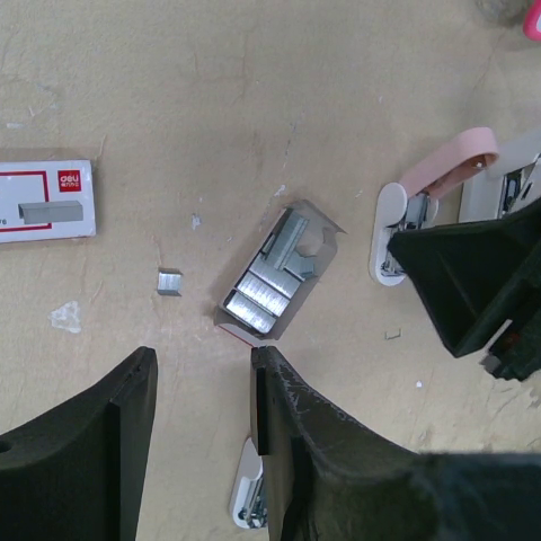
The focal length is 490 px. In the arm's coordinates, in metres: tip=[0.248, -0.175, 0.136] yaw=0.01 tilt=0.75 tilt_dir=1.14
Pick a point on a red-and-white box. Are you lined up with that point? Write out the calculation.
Red-and-white box: pixel (14, 202)
Spot straight below the gripper: (134, 286)
Gap right in the picture ≈ -0.057 m
Gap up in the picture ≈ 0.046 m
Picture right, in the arm's axes = (cos(yaw), sin(yaw)) = (cos(0.01), sin(0.01)) = (1.000, 0.010)
Picture up, in the arm's axes = (-sin(yaw), cos(yaw)) = (-0.010, 1.000)
Move = gap right × picture right + gap up × picture up = -0.057 × (1.000, 0.010) + 0.046 × (-0.010, 1.000) = (-0.057, 0.045) m
Target = tip + move = (0.248, -0.175) + (-0.057, 0.045) = (0.191, -0.130) m
Distance to move = √((-0.057)² + 0.045²) = 0.073 m
Lined up (within 0.02 m)? 0.073 ≥ 0.02, so no
